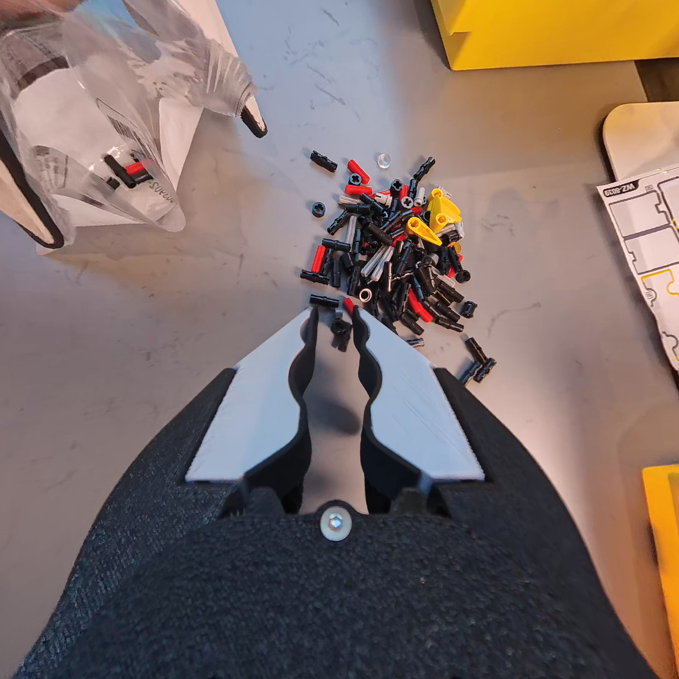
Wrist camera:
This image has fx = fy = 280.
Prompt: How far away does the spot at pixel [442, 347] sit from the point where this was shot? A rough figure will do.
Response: The spot at pixel [442, 347] sits about 17 cm away.

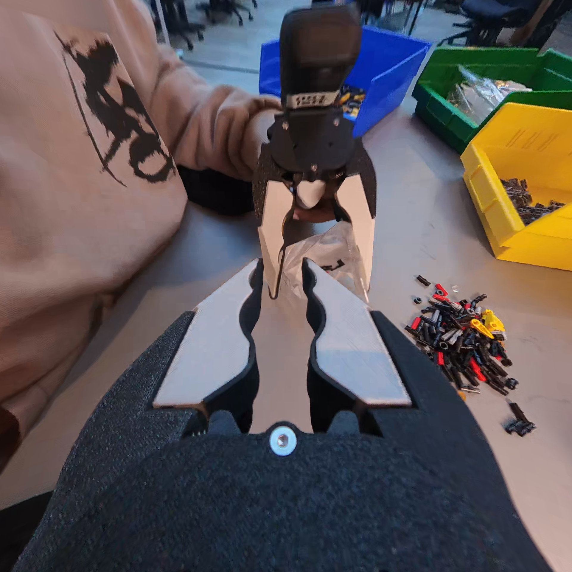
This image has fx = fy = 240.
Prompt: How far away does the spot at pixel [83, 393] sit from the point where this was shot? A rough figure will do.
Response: The spot at pixel [83, 393] sits about 20 cm away.

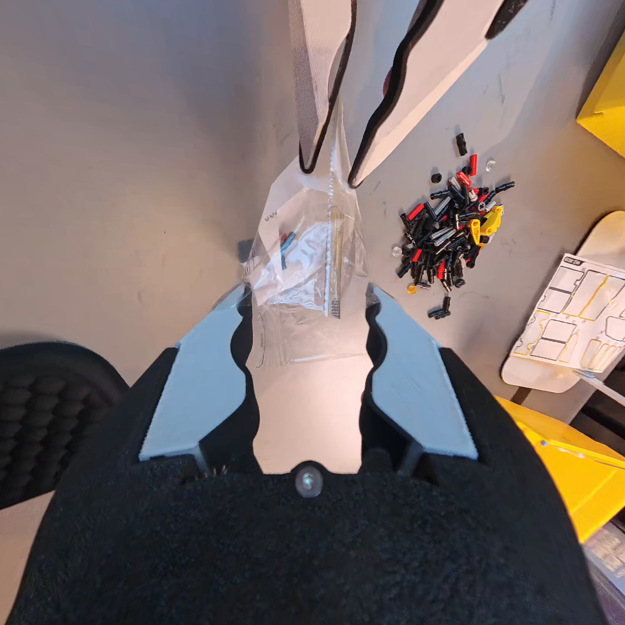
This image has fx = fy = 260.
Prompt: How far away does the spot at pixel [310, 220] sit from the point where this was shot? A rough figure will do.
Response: The spot at pixel [310, 220] sits about 13 cm away.

